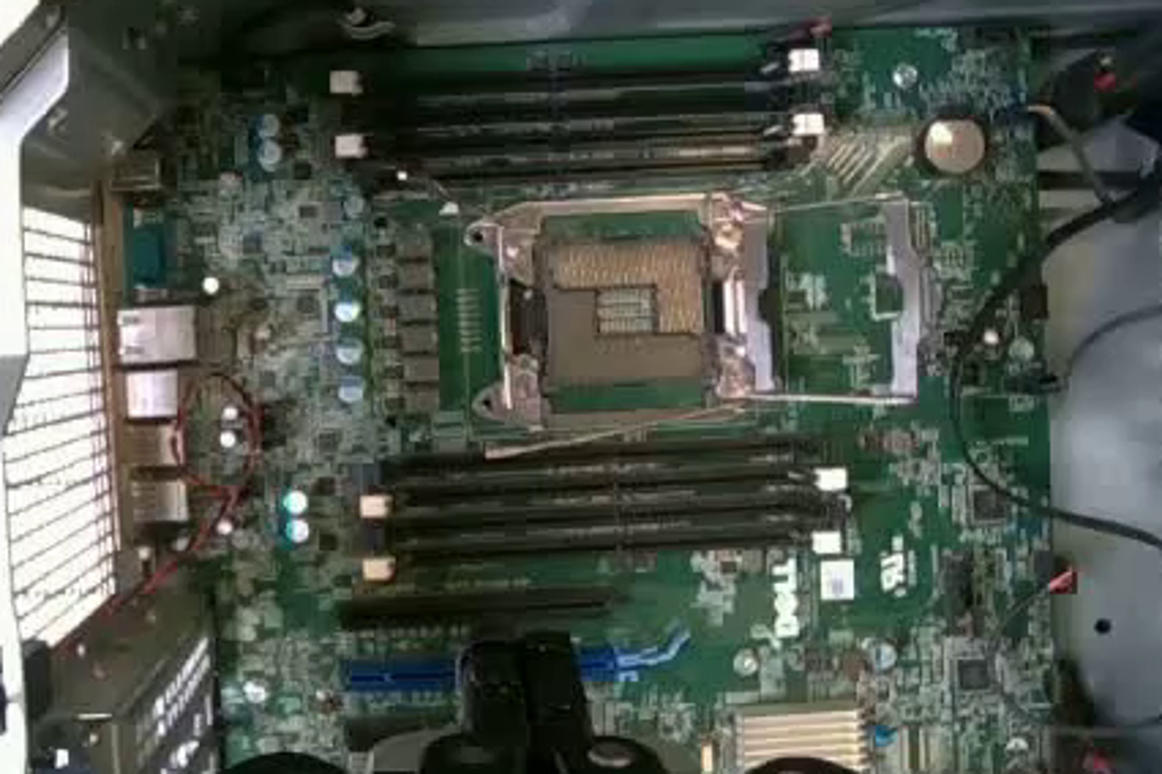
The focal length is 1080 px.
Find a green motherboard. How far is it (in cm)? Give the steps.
Position in the image: (582, 325)
Endpoints: (191, 468), (954, 433)
Size in the image = √((954 − 191)² + (468 − 433)²) = 764 px
True size ≈ 25.5 cm
Distance from the camera = focal length × true size / size in the image = 1080 × 25.5 / 764 = 36.0 cm
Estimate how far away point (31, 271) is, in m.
0.27
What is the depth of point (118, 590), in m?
0.32
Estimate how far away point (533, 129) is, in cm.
35.4
